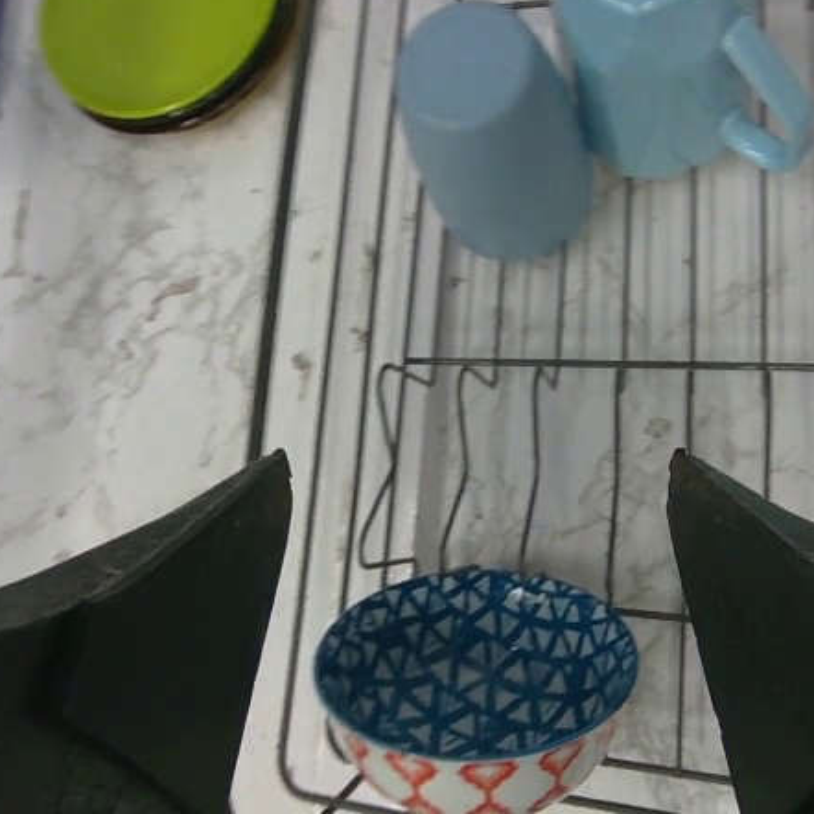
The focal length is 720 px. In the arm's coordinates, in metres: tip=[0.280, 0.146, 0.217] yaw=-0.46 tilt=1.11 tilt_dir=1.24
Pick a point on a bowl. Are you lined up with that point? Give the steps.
Bowl: pixel (476, 686)
Where the gripper would land, going straight down: (594, 510)
Gap right in the image ~ -0.049 m
Gap up in the image ~ -0.073 m
Image right, in the arm's axes = (cos(yaw), sin(yaw)) = (cos(-0.46), sin(-0.46)) = (0.896, -0.444)
Image up, in the arm's axes = (-sin(yaw), cos(yaw)) = (0.444, 0.896)
Move = gap right * image right + gap up * image up = -0.049 * (0.896, -0.444) + (-0.073) * (0.444, 0.896) = (-0.076, -0.044) m
Target = tip + move = (0.280, 0.146) + (-0.076, -0.044) = (0.204, 0.102) m
Distance to move = sqrt((-0.076)**2 + (-0.044)**2) = 0.088 m
Lined up (within 0.02 m)? 0.088 >= 0.02, so no
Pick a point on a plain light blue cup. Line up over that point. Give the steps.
Plain light blue cup: pixel (487, 113)
Where the gripper would land, going straight down: (594, 510)
Gap right in the image ~ -0.016 m
Gap up in the image ~ 0.131 m
Image right, in the arm's axes = (cos(yaw), sin(yaw)) = (cos(-0.46), sin(-0.46)) = (0.896, -0.444)
Image up, in the arm's axes = (-sin(yaw), cos(yaw)) = (0.444, 0.896)
Move = gap right * image right + gap up * image up = -0.016 * (0.896, -0.444) + 0.131 * (0.444, 0.896) = (0.044, 0.124) m
Target = tip + move = (0.280, 0.146) + (0.044, 0.124) = (0.324, 0.270) m
Distance to move = sqrt(0.044**2 + 0.124**2) = 0.132 m
Lined up before the move (within 0.02 m)? 0.132 >= 0.02, so no
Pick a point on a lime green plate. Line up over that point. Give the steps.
Lime green plate: pixel (151, 13)
Where the gripper would land, going straight down: (594, 510)
Gap right in the image ~ -0.247 m
Gap up in the image ~ 0.297 m
Image right, in the arm's axes = (cos(yaw), sin(yaw)) = (cos(-0.46), sin(-0.46)) = (0.896, -0.444)
Image up, in the arm's axes = (-sin(yaw), cos(yaw)) = (0.444, 0.896)
Move = gap right * image right + gap up * image up = -0.247 * (0.896, -0.444) + 0.297 * (0.444, 0.896) = (-0.089, 0.376) m
Target = tip + move = (0.280, 0.146) + (-0.089, 0.376) = (0.191, 0.522) m
Distance to move = sqrt((-0.089)**2 + 0.376**2) = 0.386 m
Lined up before the move (within 0.02 m)? 0.386 >= 0.02, so no
